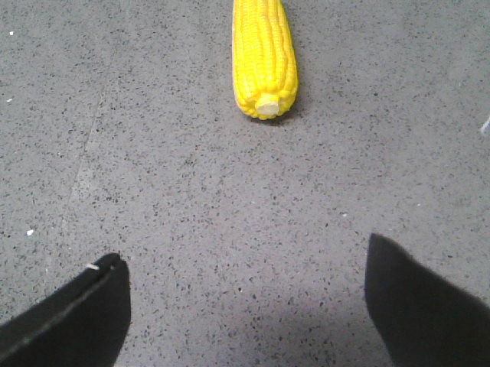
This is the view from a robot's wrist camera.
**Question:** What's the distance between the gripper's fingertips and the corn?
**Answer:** 8.3in

